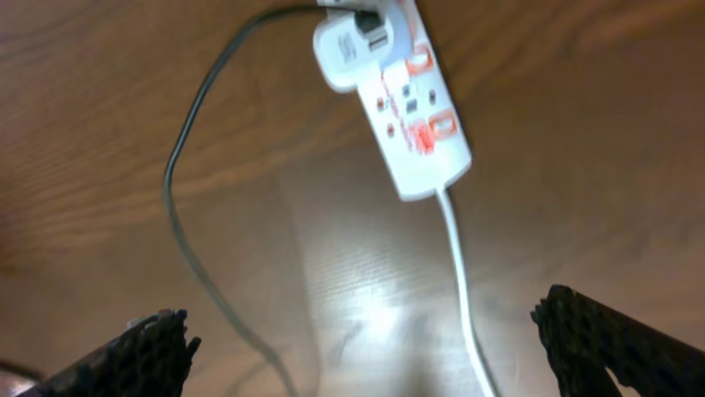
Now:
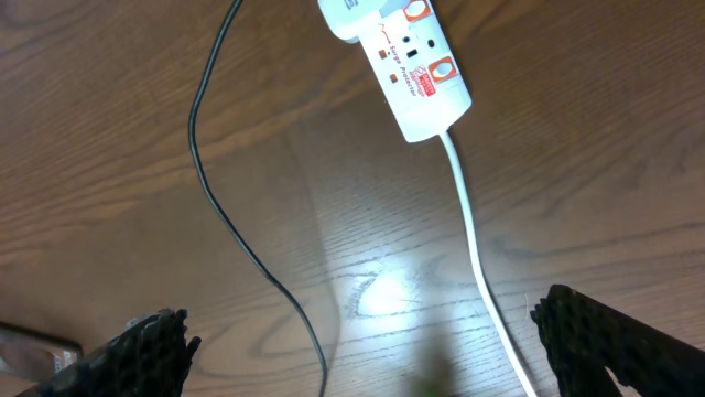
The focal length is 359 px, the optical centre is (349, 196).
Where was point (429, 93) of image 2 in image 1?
[426, 146]
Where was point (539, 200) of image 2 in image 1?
[536, 262]
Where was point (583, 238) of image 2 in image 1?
hidden
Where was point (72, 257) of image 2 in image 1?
[38, 285]
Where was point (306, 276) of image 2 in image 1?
[287, 323]
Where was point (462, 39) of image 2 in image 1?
[465, 92]
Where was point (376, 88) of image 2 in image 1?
[371, 138]
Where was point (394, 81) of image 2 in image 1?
[391, 131]
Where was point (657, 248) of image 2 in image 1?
[655, 320]
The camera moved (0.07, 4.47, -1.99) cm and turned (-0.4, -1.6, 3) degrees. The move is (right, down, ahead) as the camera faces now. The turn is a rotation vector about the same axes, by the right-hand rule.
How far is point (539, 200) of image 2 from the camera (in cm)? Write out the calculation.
Match in image 1: (536, 262)
Lens distortion: small
With the camera's turn undone = (536, 262) rotated by (0.4, 1.6, -3) degrees = (552, 250)
Disparity in y = 250 - 200 = 50 px
Pixels from centre = 250 - 196 = 54 px
Depth = (focal length * move down - pixels from centre * move ahead) / disparity = (359 * 4.47 - 54 * (-1.99)) / 50 = (1604.73 - (-107.46)) / 50 = 1712.19 / 50 = 34.2 cm
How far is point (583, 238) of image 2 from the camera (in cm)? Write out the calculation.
Match in image 1: hidden, so can't triangulate
Depth by eye: about 33.8 cm
